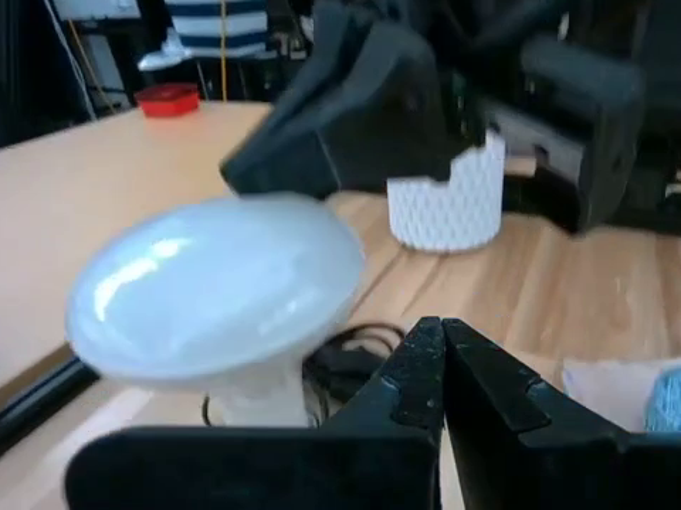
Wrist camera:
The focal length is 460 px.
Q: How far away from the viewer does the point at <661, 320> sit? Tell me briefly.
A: The camera is separated from the point at <661, 320> by 33.4 cm.
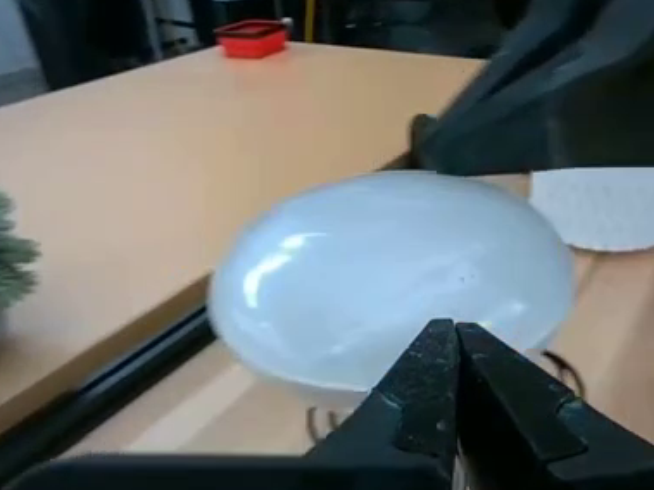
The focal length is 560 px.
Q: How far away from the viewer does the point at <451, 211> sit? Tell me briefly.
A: The camera is separated from the point at <451, 211> by 15.4 cm.
